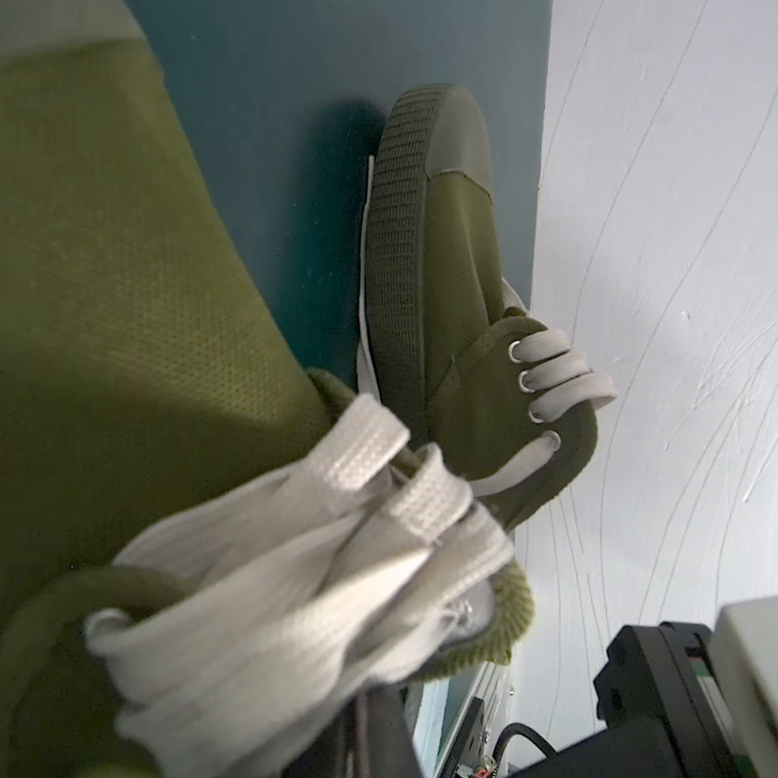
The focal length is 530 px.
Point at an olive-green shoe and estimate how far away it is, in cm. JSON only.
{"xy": [485, 380], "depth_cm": 21.0}
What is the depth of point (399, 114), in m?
0.213
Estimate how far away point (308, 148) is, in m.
0.184
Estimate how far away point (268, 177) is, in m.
0.166
